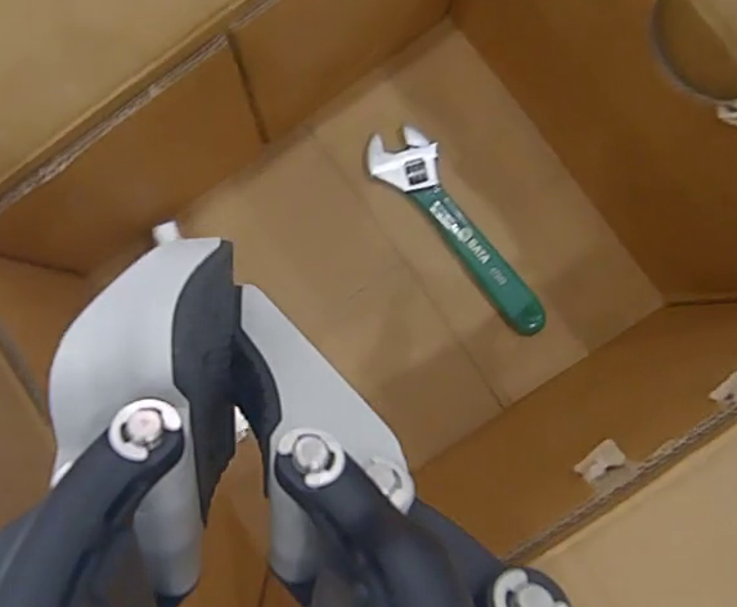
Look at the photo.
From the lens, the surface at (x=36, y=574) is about 64 millimetres away.
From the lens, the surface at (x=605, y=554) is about 225 millimetres away.
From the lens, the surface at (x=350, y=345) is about 394 millimetres away.
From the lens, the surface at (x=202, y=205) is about 390 millimetres away.
